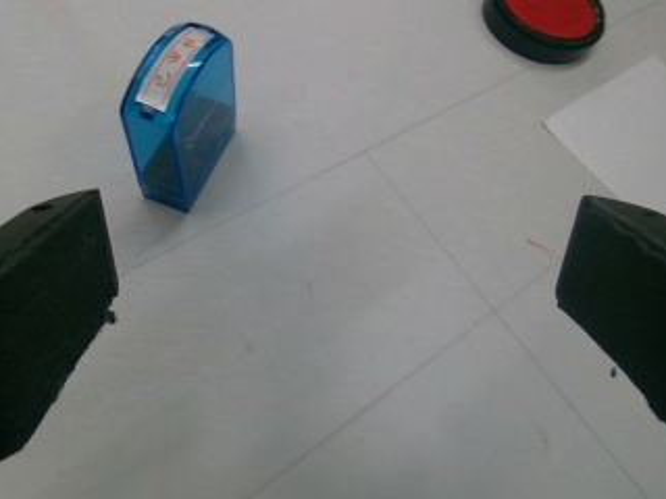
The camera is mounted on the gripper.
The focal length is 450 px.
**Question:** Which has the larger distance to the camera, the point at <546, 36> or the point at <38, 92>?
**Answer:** The point at <546, 36>.

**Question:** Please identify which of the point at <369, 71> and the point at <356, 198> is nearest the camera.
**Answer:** The point at <356, 198>.

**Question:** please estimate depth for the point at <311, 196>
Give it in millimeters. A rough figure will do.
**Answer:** 199 mm.

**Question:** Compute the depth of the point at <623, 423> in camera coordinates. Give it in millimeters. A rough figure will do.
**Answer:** 183 mm.

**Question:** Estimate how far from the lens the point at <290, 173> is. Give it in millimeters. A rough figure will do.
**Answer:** 203 mm.

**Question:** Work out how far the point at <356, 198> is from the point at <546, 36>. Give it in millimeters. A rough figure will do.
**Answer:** 151 mm.

